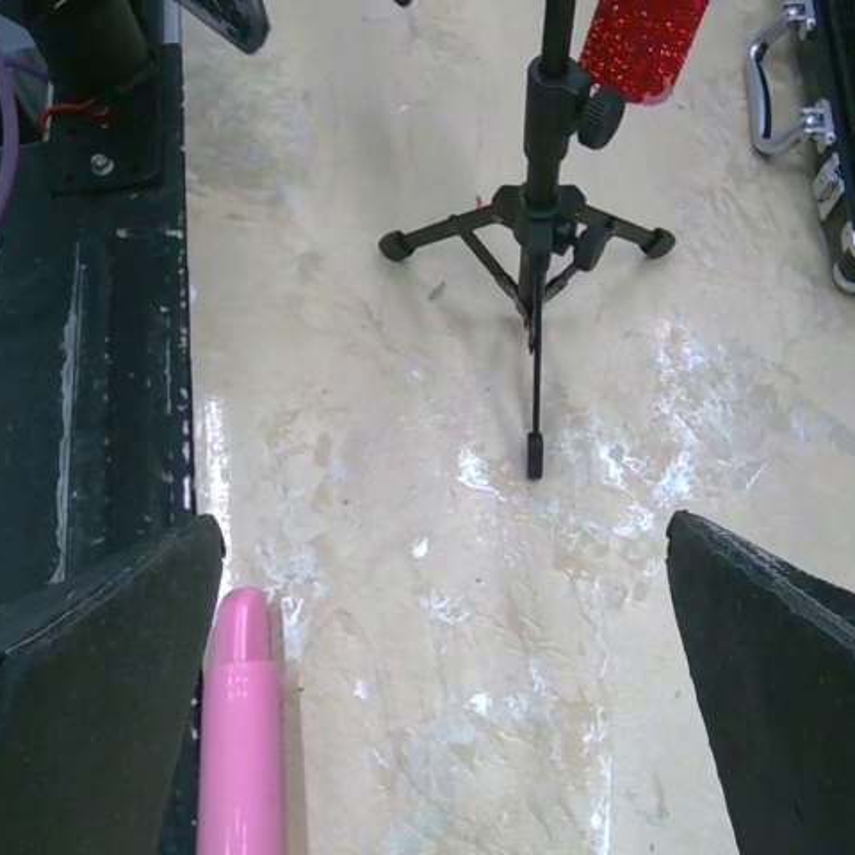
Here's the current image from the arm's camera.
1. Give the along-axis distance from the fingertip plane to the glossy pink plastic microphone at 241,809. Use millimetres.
19 mm from the fingertips.
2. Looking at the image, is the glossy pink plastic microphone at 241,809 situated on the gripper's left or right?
Confirmed: left.
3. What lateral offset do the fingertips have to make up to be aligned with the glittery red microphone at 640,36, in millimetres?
Close to 74 mm to the right.
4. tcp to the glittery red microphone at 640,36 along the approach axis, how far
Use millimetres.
222 mm more.
